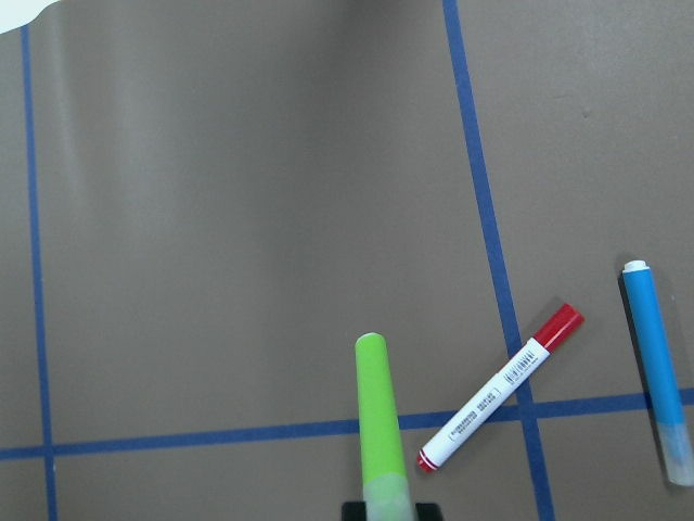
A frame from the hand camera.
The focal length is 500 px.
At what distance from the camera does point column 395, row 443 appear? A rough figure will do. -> 176 mm.
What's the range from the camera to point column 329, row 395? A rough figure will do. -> 368 mm.
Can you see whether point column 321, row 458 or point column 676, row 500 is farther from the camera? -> Point column 321, row 458.
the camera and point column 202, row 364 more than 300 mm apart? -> Yes.
